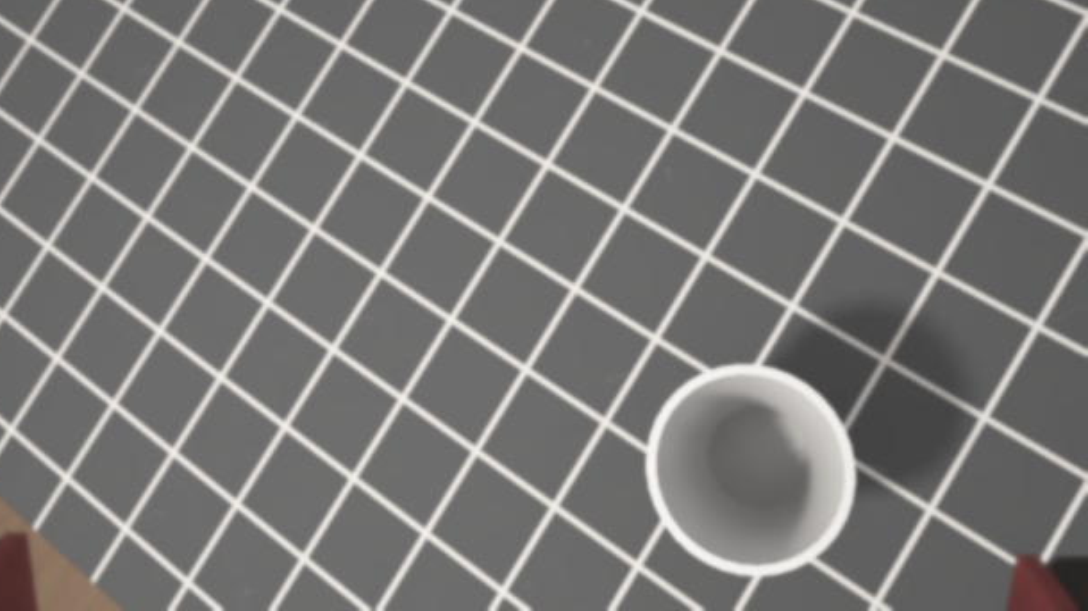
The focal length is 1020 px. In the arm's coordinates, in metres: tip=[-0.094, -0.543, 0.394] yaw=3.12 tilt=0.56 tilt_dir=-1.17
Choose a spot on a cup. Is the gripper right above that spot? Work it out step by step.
Cup: pixel (751, 470)
Going straight down, the gripper lands at: (734, 454)
Gap right in the picture ≈ 0.007 m
Gap up in the picture ≈ -0.007 m
Picture right, in the arm's axes = (cos(yaw), sin(yaw)) = (cos(3.12), sin(3.12)) = (-1.000, 0.022)
Picture up, in the arm's axes = (-sin(yaw), cos(yaw)) = (-0.022, -1.000)
Move = gap right × picture right + gap up × picture up = 0.007 × (-1.000, 0.022) + (-0.007) × (-0.022, -1.000) = (-0.007, 0.007) m
Goal = tip + move = (-0.094, -0.543) + (-0.007, 0.007) = (-0.101, -0.536) m
Length of the move = √((-0.007)² + 0.007²) = 0.010 m
Lined up (within 0.02 m)? 0.010 < 0.02, so yes
